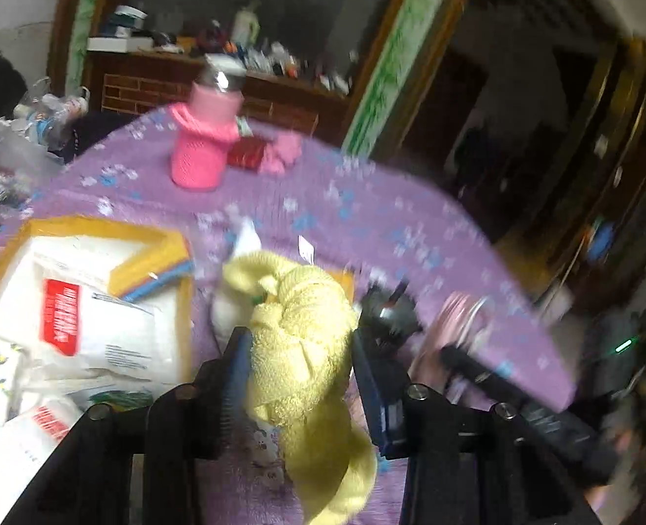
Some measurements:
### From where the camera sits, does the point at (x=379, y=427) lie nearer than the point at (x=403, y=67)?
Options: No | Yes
Yes

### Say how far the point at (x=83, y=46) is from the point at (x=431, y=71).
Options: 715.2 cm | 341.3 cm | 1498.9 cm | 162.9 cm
162.9 cm

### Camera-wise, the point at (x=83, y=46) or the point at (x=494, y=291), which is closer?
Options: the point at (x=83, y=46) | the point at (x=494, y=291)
the point at (x=494, y=291)

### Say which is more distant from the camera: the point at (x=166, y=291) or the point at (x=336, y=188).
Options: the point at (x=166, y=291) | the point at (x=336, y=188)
the point at (x=336, y=188)

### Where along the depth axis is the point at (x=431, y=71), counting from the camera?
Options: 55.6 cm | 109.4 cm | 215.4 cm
109.4 cm

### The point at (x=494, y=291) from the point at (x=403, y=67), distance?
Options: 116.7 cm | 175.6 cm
116.7 cm

